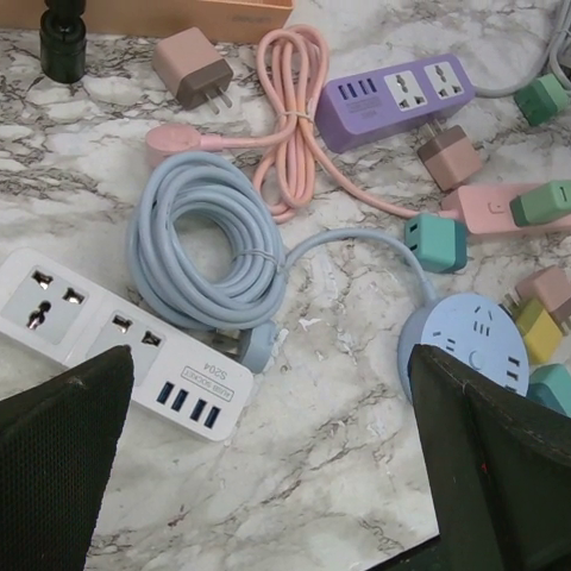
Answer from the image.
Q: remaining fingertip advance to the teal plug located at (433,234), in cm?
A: Around 21.9 centimetres forward.
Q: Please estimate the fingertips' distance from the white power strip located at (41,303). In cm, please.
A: Looks like 18.8 centimetres.
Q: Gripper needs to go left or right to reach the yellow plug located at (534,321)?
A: Easy: right.
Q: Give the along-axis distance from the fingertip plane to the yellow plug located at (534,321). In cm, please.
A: That'd be 17.7 centimetres.
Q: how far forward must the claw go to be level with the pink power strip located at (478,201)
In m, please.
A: 0.261 metres.
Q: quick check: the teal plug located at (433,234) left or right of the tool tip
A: It's right for the teal plug located at (433,234).
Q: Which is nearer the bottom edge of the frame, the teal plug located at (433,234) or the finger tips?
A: The finger tips are closer to the bottom edge than the teal plug located at (433,234).
